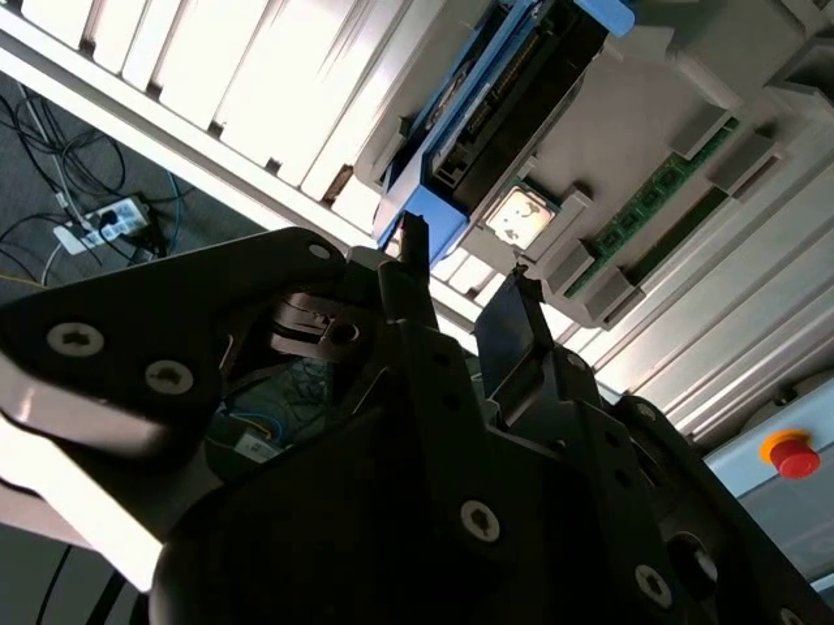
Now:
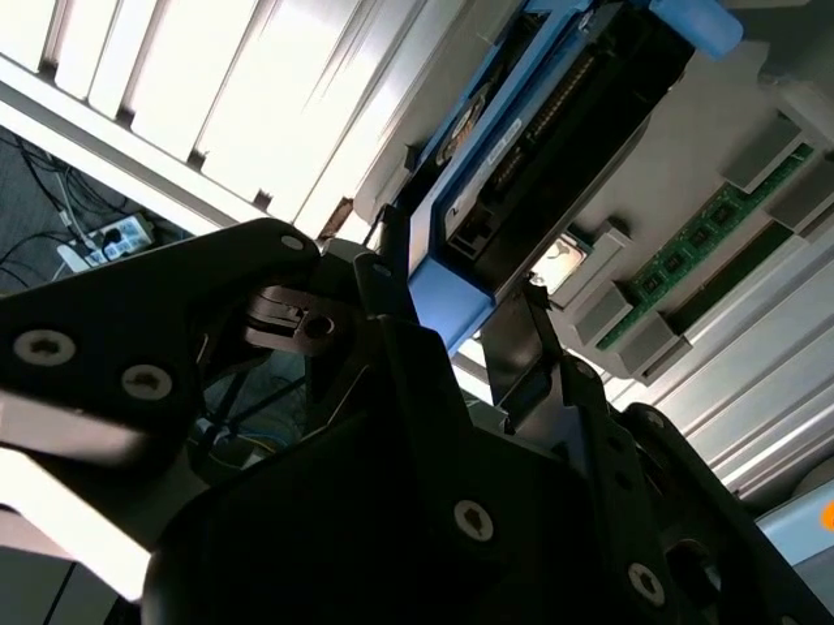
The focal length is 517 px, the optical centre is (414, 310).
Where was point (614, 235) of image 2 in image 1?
[578, 196]
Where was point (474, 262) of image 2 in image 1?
[454, 190]
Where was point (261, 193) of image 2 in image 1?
[272, 160]
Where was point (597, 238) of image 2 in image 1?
[564, 200]
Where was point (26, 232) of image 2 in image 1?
[22, 213]
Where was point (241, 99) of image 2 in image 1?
[256, 76]
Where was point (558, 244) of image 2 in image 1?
[529, 203]
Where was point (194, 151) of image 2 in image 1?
[214, 122]
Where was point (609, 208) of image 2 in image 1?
[574, 174]
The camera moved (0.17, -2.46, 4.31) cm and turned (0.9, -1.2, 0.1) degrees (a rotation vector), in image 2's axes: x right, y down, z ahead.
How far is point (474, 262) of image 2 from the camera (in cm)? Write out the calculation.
Same point in image 1: (454, 190)
Lens distortion: small
With the camera's turn undone = (454, 190) rotated by (-0.9, 1.2, -0.1) degrees = (465, 198)
Shift in y = 198 − 262 = -64 px
Pixels from centre = 198 − 310 = -112 px
Depth = (focal length × move down − pixels from centre × move ahead) ÷ shift = (517 × (-2.46) − (-112) × 4.31) ÷ (-64) = (-1271.82 − (-482.72)) ÷ (-64) = -789.1 ÷ (-64) = 12.3 cm
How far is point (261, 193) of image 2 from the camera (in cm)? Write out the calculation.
Same point in image 1: (272, 160)
Lens distortion: small
With the camera's turn undone = (272, 160) rotated by (-0.9, 1.2, -0.1) degrees = (284, 170)
Shift in x = 284 − 261 = 23 px
Pixels from centre = 284 − 414 = -130 px
Depth = (focal length × move right − pixels from centre × move ahead) ÷ shift = (517 × 0.17 − (-130) × 4.31) ÷ 23 = (87.89 − (-560.3)) ÷ 23 = 648.19 ÷ 23 = 28.2 cm
